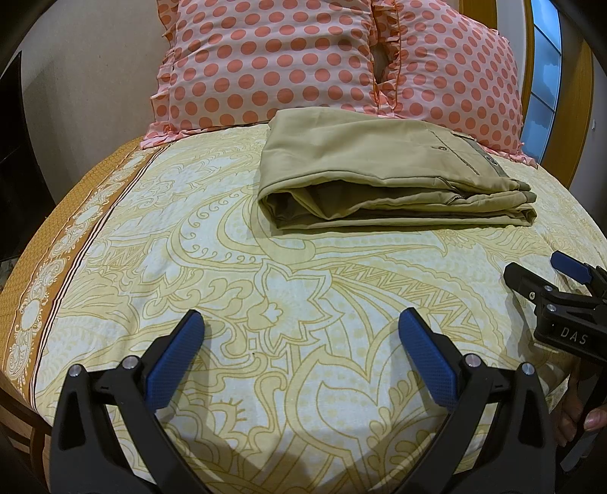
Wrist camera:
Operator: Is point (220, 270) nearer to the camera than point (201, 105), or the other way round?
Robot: point (220, 270)
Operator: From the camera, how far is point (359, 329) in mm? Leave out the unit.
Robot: 108
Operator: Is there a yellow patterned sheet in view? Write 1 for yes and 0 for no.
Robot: 1
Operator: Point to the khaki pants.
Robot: (372, 171)
